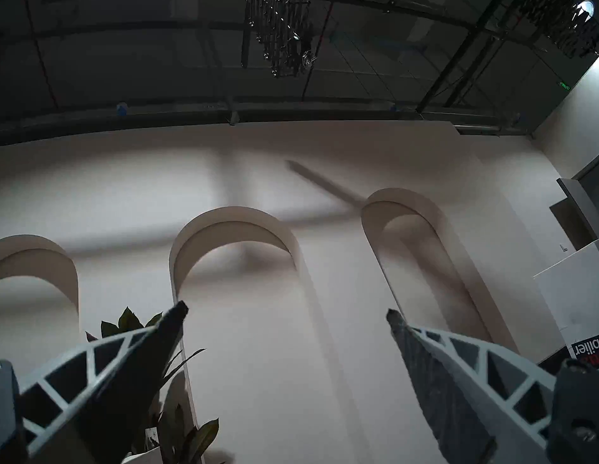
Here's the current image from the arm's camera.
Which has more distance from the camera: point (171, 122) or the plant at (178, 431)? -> Point (171, 122)
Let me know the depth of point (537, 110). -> 5.00 metres
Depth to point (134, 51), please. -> 3.21 metres
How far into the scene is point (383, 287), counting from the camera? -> 1.94 metres
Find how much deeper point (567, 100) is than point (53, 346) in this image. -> 1.88 metres
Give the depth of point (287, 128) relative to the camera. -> 2.52 metres
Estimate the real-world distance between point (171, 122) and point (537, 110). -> 6.12 metres
